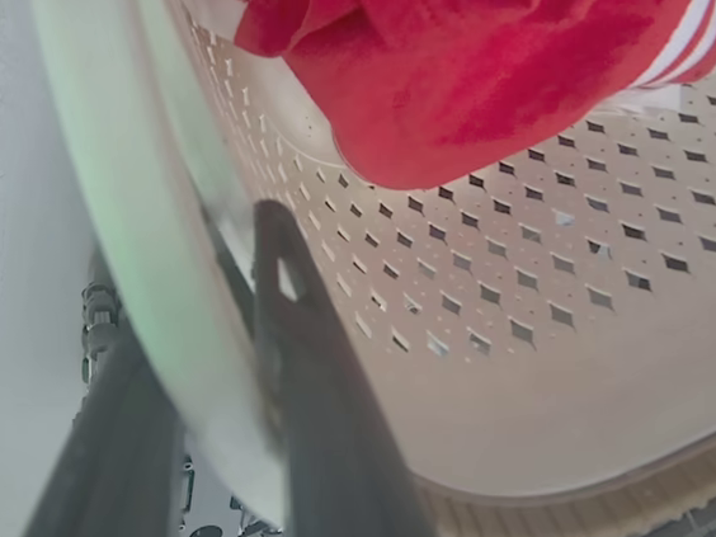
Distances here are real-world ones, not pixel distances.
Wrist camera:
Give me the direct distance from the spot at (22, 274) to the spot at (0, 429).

150 mm

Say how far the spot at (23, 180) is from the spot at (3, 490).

297 mm

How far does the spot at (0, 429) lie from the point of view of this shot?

499 mm

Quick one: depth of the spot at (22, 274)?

442 mm

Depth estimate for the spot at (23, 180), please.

404 mm

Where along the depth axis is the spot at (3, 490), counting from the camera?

530 mm

